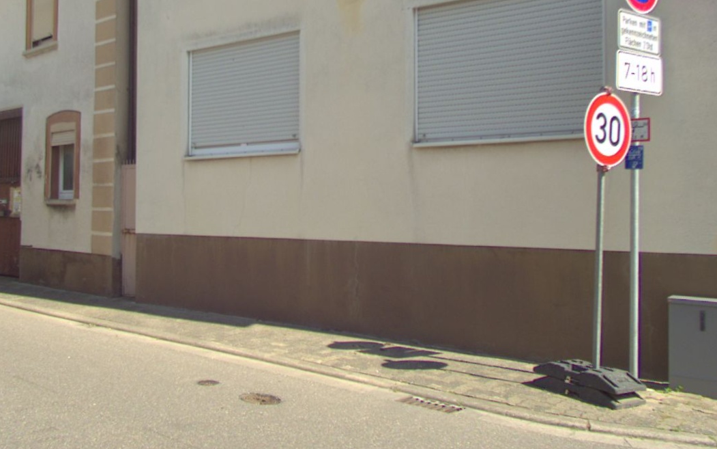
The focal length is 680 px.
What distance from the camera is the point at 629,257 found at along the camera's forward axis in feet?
21.5

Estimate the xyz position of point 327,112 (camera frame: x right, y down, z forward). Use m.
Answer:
(-0.39, -1.31, 8.21)

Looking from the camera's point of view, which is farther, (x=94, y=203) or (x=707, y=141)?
(x=94, y=203)

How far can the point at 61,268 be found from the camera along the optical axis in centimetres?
1122

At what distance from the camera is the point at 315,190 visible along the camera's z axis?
831 centimetres

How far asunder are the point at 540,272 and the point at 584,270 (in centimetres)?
39

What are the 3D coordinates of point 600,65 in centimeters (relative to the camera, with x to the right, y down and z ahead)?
(226, -147, 678)

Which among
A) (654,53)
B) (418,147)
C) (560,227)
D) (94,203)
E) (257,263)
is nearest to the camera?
(654,53)

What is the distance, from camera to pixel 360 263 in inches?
317

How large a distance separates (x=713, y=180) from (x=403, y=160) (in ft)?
9.51

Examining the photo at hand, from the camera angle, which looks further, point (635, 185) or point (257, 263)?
point (257, 263)

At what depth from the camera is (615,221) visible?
21.9ft

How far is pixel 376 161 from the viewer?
311 inches

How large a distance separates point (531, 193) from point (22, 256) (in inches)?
367

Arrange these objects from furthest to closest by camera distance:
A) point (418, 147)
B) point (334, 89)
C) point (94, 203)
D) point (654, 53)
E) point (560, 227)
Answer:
point (94, 203), point (334, 89), point (418, 147), point (560, 227), point (654, 53)

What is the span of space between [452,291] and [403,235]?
79 centimetres

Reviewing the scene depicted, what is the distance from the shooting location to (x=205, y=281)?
363 inches

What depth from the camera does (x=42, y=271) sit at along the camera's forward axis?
1158cm

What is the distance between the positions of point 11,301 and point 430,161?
706cm

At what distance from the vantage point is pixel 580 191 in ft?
22.5

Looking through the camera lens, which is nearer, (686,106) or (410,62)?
(686,106)

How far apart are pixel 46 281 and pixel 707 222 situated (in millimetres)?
9938

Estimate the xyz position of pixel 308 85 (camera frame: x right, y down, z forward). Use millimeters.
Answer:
(-629, -1672, 8367)
